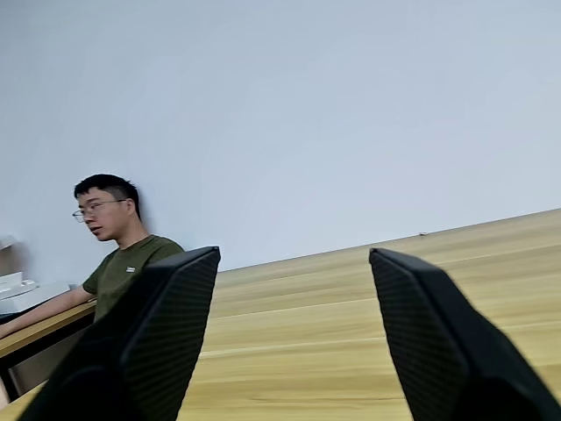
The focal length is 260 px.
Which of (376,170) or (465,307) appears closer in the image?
(465,307)

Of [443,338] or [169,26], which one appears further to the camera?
[169,26]

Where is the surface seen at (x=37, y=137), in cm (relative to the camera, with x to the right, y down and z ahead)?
(-93.1, -34.1, 98.9)

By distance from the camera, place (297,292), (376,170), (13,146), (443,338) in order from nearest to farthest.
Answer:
1. (443,338)
2. (297,292)
3. (376,170)
4. (13,146)

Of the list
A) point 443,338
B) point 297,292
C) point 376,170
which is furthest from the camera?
point 376,170

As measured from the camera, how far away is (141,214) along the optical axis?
37.97 inches

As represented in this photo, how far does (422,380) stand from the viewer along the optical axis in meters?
0.067

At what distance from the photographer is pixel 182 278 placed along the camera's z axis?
0.072 m

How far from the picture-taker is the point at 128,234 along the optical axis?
0.944 meters

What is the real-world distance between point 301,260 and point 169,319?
752 millimetres

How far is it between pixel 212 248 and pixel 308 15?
0.867 meters

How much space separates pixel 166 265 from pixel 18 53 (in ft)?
4.696

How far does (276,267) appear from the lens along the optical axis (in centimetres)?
78.9

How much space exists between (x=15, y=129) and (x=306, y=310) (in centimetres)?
130.3

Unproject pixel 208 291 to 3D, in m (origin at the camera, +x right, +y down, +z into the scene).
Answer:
(-0.026, 0.022, 0.090)

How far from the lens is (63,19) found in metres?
0.885

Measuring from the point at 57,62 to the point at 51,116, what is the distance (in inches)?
7.28

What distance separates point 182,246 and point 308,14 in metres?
0.811

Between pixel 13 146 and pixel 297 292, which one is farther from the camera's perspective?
pixel 13 146

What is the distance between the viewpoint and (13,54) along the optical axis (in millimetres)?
941

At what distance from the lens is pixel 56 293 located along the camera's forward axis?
107.7 cm

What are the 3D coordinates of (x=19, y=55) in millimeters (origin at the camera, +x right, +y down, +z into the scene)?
(-969, -629, 938)

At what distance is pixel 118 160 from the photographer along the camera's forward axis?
3.087ft
